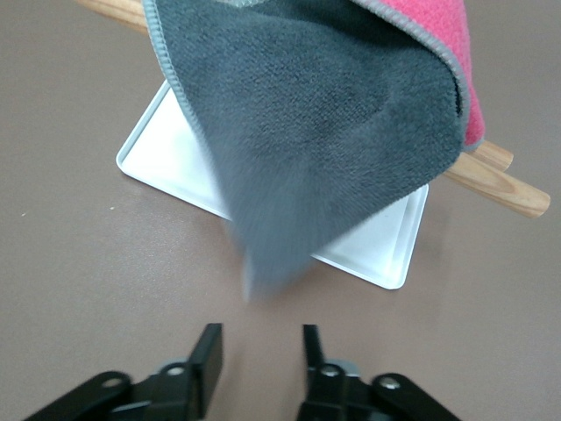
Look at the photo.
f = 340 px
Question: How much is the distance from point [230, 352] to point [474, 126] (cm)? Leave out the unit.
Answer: 19.3

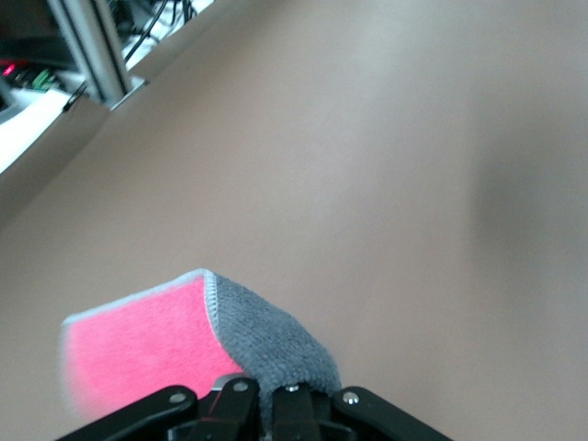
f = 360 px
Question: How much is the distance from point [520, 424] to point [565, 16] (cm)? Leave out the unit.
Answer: 78.4

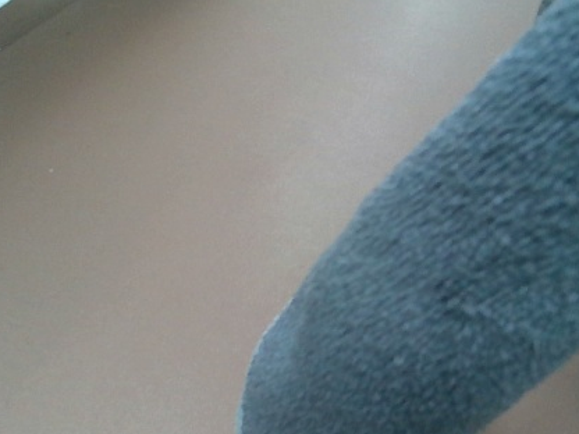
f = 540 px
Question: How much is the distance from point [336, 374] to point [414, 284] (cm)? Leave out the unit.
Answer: 3.0

